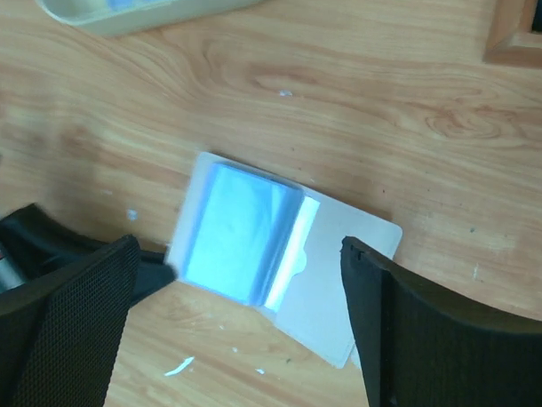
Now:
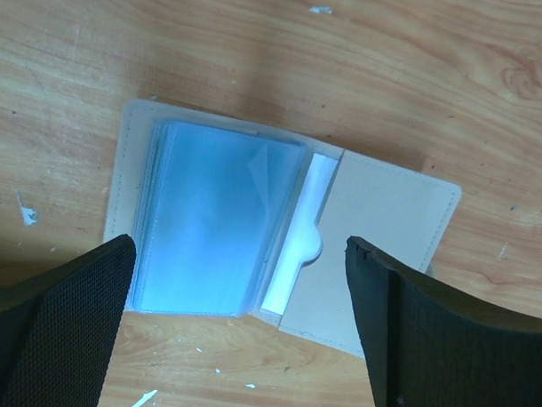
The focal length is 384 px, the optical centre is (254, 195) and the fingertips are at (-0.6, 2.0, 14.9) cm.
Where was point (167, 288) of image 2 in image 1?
[202, 269]
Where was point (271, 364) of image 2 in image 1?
[275, 352]
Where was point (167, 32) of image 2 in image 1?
[205, 113]
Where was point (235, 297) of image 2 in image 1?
[244, 287]
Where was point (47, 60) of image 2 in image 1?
[153, 133]
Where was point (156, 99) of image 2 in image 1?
[212, 152]
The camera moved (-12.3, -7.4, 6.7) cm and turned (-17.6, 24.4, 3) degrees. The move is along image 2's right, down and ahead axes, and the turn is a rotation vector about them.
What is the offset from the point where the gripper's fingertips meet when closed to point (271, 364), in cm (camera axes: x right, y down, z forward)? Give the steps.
Same point in image 1: (275, 352)
Lens distortion: small
Corrected for the turn = (275, 352) rotated by (17.6, -24.4, -3) degrees = (113, 233)
Shift in x = 113 - 271 = -158 px
Pixels from centre = 113 - 254 = -141 px
Depth = (focal length * move right - pixels from centre * move ahead) / shift = (384 * (-12.3) - (-141) * 6.7) / (-158) = (-4723.2 - (-944.7)) / (-158) = -3778.5 / (-158) = 23.9 cm
Right of the camera = (x - centre x) * depth / focal length = (271 - 254) * 23.9 / 384 = 1.1 cm
Down from the camera = (y - centre y) * depth / focal length = (364 - 195) * 23.9 / 384 = 10.5 cm
Offset = (right, down, depth) - fingertips = (1.1, 10.5, 23.9) - (-0.6, 2.0, 14.9) = (1.7, 8.5, 9.0) cm
Between the fingers? no
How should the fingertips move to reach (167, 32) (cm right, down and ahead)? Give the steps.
Same point in image 1: (205, 113)
Lens distortion: small
Corrected for the turn = (205, 113) rotated by (17.6, -24.4, -3) degrees = (-16, -46)
Shift in x = -16 - 167 = -183 px
Pixels from centre = -16 - 254 = -270 px
Depth = (focal length * move right - pixels from centre * move ahead) / shift = (384 * (-12.3) - (-270) * 6.7) / (-183) = (-4723.2 - (-1809)) / (-183) = -2914.2 / (-183) = 15.9 cm
Right of the camera = (x - centre x) * depth / focal length = (167 - 254) * 15.9 / 384 = -3.6 cm
Down from the camera = (y - centre y) * depth / focal length = (32 - 195) * 15.9 / 384 = -6.7 cm
Offset = (right, down, depth) - fingertips = (-3.6, -6.7, 15.9) - (-0.6, 2.0, 14.9) = (-3.0, -8.7, 1.0) cm
Between the fingers? no
